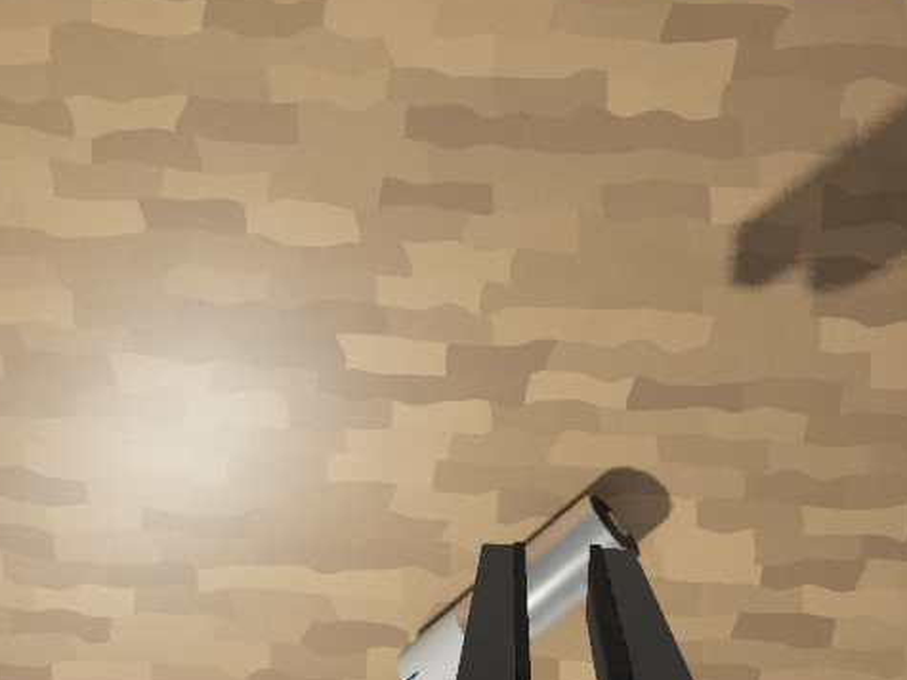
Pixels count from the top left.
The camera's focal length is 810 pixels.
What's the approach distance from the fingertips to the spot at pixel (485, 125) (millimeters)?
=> About 85 millimetres.
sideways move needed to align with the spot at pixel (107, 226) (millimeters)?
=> Left: 112 millimetres.
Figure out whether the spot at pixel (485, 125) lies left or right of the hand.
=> Left.
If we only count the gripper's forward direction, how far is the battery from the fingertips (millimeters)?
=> About 67 millimetres.
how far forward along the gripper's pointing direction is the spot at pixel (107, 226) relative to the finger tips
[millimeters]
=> About 86 millimetres.
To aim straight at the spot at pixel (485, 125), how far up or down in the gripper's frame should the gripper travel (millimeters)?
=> Up: 76 millimetres.
